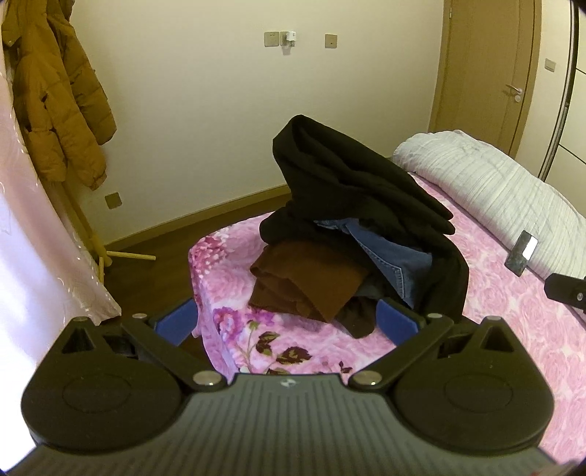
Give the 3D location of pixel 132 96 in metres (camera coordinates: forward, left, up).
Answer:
(1.146, 0.854, 0.752)

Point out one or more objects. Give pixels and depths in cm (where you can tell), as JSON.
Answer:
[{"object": "brown garment", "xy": [307, 282]}, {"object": "black garment", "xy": [351, 175]}, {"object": "brown coat", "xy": [55, 98]}, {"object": "rolled white quilt", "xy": [494, 190], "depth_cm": 81.2}, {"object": "dark phone", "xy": [522, 252], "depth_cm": 68.1}, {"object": "door", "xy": [505, 73]}]

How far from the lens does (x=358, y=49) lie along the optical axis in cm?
149.9

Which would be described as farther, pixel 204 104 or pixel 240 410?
pixel 204 104

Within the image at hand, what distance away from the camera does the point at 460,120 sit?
1.867 metres

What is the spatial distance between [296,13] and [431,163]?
1.169 meters

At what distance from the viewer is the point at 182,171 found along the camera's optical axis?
1.573 metres

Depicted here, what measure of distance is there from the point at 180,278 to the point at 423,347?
1.581m

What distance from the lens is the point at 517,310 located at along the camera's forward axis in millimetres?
562

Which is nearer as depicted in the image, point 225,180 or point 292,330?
point 292,330

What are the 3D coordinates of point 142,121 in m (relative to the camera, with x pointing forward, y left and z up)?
(1.264, 0.827, 0.638)

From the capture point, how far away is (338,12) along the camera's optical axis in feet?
4.210

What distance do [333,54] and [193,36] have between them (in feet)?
2.888

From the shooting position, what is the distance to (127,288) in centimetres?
141.3

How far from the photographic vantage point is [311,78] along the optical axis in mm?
1535

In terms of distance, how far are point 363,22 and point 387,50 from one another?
1.010ft

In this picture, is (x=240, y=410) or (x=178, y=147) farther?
(x=178, y=147)

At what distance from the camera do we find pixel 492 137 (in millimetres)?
1657
